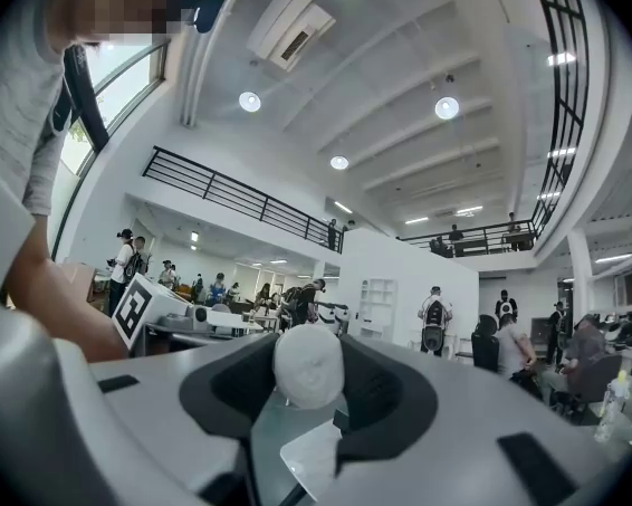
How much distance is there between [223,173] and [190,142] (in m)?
1.260

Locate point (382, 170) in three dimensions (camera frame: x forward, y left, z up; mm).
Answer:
(5893, -2588, 3205)

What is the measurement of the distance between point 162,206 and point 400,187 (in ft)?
25.952

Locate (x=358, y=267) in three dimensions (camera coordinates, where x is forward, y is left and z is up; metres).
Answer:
(5.000, -1.306, -0.441)

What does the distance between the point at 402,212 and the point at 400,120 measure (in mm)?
4952

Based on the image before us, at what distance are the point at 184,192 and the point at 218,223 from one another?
3.430 ft

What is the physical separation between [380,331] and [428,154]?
579.4 cm

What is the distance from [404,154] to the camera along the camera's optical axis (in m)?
4.968

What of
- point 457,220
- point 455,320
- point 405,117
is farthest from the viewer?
point 457,220

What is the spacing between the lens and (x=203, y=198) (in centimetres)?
331.1

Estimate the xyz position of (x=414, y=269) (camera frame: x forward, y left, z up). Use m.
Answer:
(3.758, -2.413, -0.411)

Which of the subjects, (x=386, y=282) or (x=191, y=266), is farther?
(x=191, y=266)

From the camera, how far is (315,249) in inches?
204.20

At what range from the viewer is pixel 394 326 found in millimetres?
3705

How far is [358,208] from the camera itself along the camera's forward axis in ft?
22.829

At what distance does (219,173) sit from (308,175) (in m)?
3.007

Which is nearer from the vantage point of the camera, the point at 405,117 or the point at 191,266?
the point at 405,117

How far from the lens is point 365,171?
6165 millimetres

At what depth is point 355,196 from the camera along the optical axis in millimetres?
6858

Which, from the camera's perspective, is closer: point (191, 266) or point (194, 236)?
point (194, 236)

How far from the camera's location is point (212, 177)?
342.3 centimetres

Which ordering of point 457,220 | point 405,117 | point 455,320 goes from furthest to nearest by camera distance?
point 457,220, point 405,117, point 455,320

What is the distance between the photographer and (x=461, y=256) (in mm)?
4400
